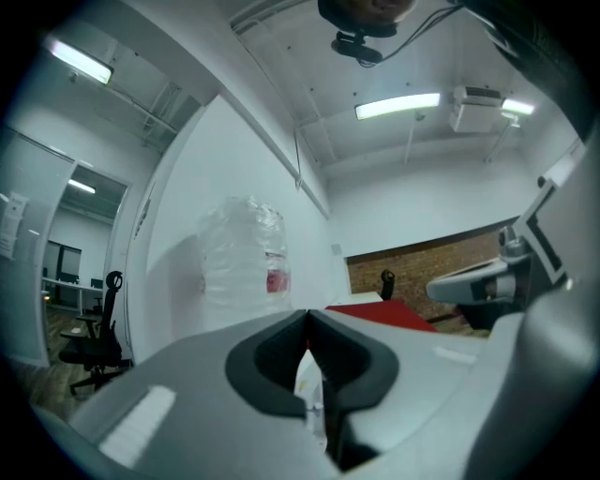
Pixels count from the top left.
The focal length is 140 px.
The distance from the camera to the bottle at (247, 252) is 0.3m.
The photo places the point at (337, 115) at a depth of 1.5m.
The distance from the camera to the point at (343, 287) is 2.1m.
The point at (309, 177) has a depth from the camera of 1.6m.
Looking through the camera, the point at (352, 149) is about 2.0m away.
In the comparison between the point at (316, 164) and the point at (335, 178), the closer to the camera is the point at (316, 164).
